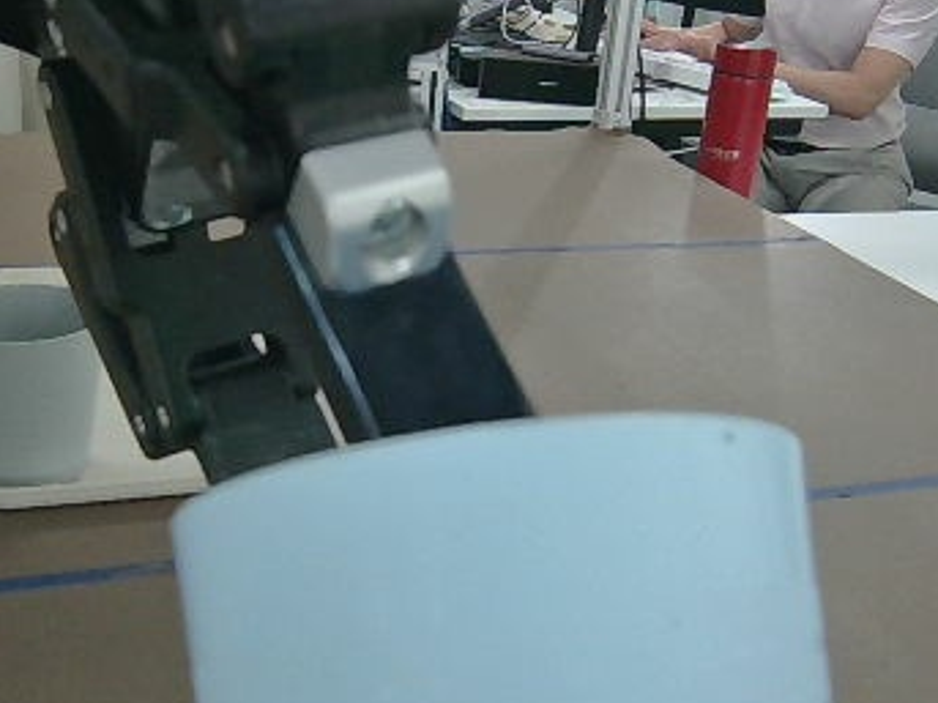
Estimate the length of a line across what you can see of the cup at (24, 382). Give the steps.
True size: about 10.0 cm
Endpoints: (4, 286), (46, 483)
Size in pixels = sqrt((46 - 4)^2 + (483 - 286)^2) = 201 px
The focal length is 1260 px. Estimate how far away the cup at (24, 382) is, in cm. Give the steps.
Depth = focal length * true size / size in pixels = 1260 * 10.0 / 201 = 62.7 cm
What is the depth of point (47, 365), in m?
0.573
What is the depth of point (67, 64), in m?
0.230
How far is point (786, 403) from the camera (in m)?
0.769
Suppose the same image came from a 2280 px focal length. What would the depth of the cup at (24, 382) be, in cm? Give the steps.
Depth = focal length * true size / size in pixels = 2280 * 10.0 / 201 = 113.4 cm
